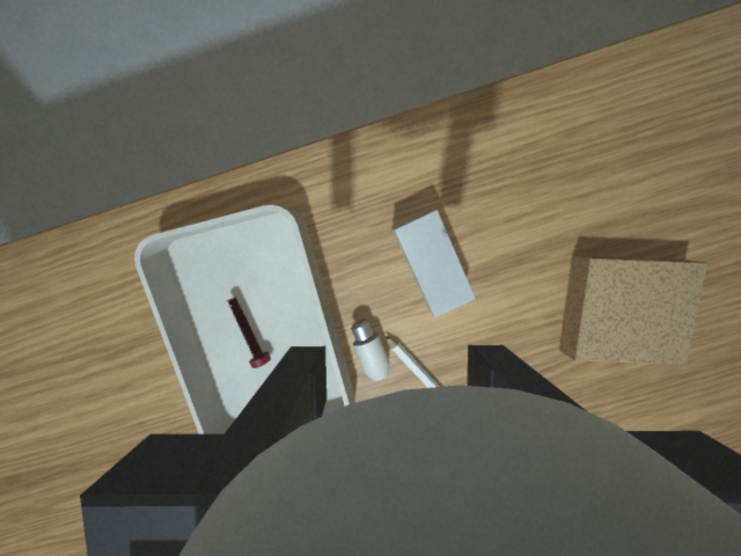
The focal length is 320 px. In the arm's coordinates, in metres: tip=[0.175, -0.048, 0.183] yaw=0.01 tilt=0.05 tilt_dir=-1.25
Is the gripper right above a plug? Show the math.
Plug: at (369, 350)
Going straight down, the gripper lands at: (382, 304)
Error right in the image: about -0.011 m
Error up in the image: about -0.028 m
Image right, in the arm's axes = (cos(yaw), sin(yaw)) = (cos(0.01), sin(0.01)) = (1.000, 0.010)
Image up, in the arm's axes = (-sin(yaw), cos(yaw)) = (-0.010, 1.000)
Move = error right * image right + error up * image up = -0.011 * (1.000, 0.010) + (-0.028) * (-0.010, 1.000) = (-0.011, -0.028) m
Target = tip + move = (0.175, -0.048) + (-0.011, -0.028) = (0.164, -0.076) m
Length of the move = sqrt((-0.011)^2 + (-0.028)^2) = 0.030 m
Lined up (within 0.02 m)? 0.030 >= 0.02, so no
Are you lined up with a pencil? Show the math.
Pencil: at (412, 364)
Going straight down, the gripper lands at: (382, 304)
Error right in the image: about 0.023 m
Error up in the image: about -0.045 m
Image right, in the arm's axes = (cos(yaw), sin(yaw)) = (cos(0.01), sin(0.01)) = (1.000, 0.010)
Image up, in the arm's axes = (-sin(yaw), cos(yaw)) = (-0.010, 1.000)
Move = error right * image right + error up * image up = 0.023 * (1.000, 0.010) + (-0.045) * (-0.010, 1.000) = (0.023, -0.045) m
Target = tip + move = (0.175, -0.048) + (0.023, -0.045) = (0.198, -0.093) m
Length of the move = sqrt(0.023^2 + (-0.045)^2) = 0.051 m
Lined up (within 0.02 m)? 0.051 >= 0.02, so no
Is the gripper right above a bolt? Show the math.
Bolt: at (249, 336)
Going straight down, the gripper lands at: (382, 304)
Error right in the image: about -0.099 m
Error up in the image: about -0.019 m
Image right, in the arm's axes = (cos(yaw), sin(yaw)) = (cos(0.01), sin(0.01)) = (1.000, 0.010)
Image up, in the arm's axes = (-sin(yaw), cos(yaw)) = (-0.010, 1.000)
Move = error right * image right + error up * image up = -0.099 * (1.000, 0.010) + (-0.019) * (-0.010, 1.000) = (-0.099, -0.020) m
Target = tip + move = (0.175, -0.048) + (-0.099, -0.020) = (0.076, -0.068) m
Length of the move = sqrt((-0.099)^2 + (-0.020)^2) = 0.101 m
Lined up (within 0.02 m)? 0.101 >= 0.02, so no
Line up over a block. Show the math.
Block: at (433, 263)
Going straight down, the gripper lands at: (382, 304)
Error right in the image: about 0.032 m
Error up in the image: about 0.035 m
Image right, in the arm's axes = (cos(yaw), sin(yaw)) = (cos(0.01), sin(0.01)) = (1.000, 0.010)
Image up, in the arm's axes = (-sin(yaw), cos(yaw)) = (-0.010, 1.000)
Move = error right * image right + error up * image up = 0.032 * (1.000, 0.010) + 0.035 * (-0.010, 1.000) = (0.032, 0.035) m
Target = tip + move = (0.175, -0.048) + (0.032, 0.035) = (0.207, -0.013) m
Length of the move = sqrt(0.032^2 + 0.035^2) = 0.047 m
Lined up to begin with (within 0.02 m)? 0.047 >= 0.02, so no
